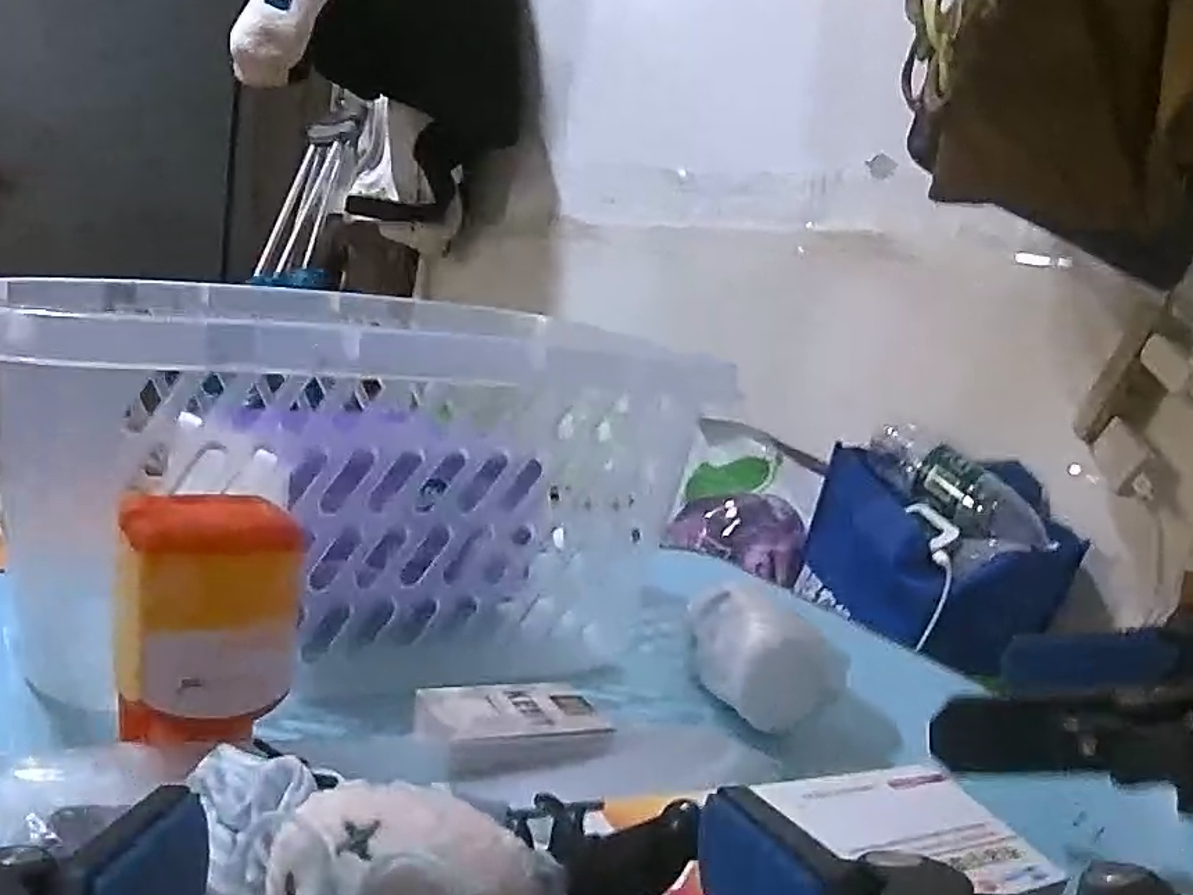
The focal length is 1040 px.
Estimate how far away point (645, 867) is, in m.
0.178
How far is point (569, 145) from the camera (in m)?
1.405
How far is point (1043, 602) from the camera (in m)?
0.791
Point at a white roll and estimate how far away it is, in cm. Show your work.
Location: (765, 675)
Opposite edges: (714, 697), (801, 615)
Size in pixels = √((801 - 714)² + (697 - 615)²) = 120 px
Real size ≈ 4.4 cm
Depth = focal length × real size / size in pixels = 1040 × 4.4 / 120 = 38.1 cm
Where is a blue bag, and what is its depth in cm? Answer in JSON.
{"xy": [938, 557], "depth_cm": 79.9}
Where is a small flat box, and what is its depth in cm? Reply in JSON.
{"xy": [515, 726], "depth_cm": 32.5}
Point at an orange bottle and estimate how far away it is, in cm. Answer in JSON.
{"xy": [210, 619], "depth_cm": 26.5}
